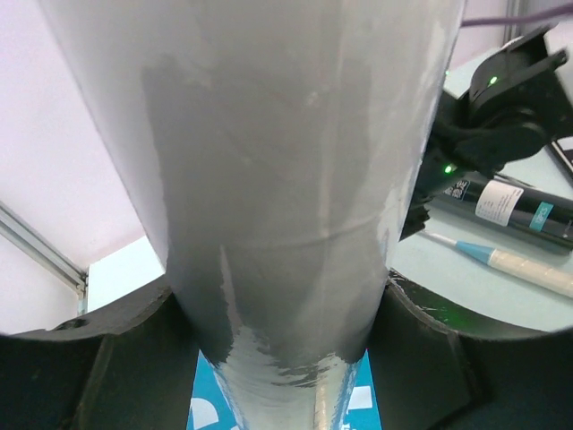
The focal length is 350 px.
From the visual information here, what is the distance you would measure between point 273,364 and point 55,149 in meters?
0.673

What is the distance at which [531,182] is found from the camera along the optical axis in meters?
0.545

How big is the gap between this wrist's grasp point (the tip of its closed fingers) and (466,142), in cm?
19.0

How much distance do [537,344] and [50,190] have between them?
2.517 feet

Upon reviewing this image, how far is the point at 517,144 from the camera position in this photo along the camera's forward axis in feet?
0.817

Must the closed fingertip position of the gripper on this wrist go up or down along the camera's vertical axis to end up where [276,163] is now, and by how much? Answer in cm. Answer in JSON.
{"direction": "up", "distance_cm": 2.6}

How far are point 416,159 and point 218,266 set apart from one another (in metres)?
0.046

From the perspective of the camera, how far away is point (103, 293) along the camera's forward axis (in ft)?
2.210

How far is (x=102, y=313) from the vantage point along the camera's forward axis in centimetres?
8.3

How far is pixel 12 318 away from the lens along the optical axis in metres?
0.554

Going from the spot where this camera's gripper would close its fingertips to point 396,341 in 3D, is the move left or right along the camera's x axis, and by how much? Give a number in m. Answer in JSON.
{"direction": "right", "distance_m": 0.032}

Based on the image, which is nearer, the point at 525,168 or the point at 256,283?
the point at 256,283

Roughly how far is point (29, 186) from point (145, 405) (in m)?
0.707

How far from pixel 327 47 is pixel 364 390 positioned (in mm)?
427

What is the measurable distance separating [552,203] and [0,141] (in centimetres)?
82.7

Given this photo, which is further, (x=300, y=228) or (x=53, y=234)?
(x=53, y=234)

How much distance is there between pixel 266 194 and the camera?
59mm

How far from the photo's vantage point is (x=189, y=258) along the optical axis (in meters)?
0.075

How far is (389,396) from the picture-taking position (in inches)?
4.10

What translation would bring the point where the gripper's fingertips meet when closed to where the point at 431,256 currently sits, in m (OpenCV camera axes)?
(0.209, 0.039, 0.358)

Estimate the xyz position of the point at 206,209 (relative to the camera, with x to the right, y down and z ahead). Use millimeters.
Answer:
(-15, -2, 62)

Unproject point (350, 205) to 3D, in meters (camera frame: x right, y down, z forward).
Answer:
(0.011, -0.002, 0.064)

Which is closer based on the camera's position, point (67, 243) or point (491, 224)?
point (491, 224)

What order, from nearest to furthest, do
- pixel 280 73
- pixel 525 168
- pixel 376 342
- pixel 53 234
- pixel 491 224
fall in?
pixel 280 73, pixel 376 342, pixel 491 224, pixel 525 168, pixel 53 234

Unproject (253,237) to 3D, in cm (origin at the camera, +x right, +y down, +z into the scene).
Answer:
(-0.7, 0.4, 6.5)

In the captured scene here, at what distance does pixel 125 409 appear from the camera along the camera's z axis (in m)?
0.072

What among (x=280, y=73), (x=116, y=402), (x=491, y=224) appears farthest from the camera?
(x=491, y=224)
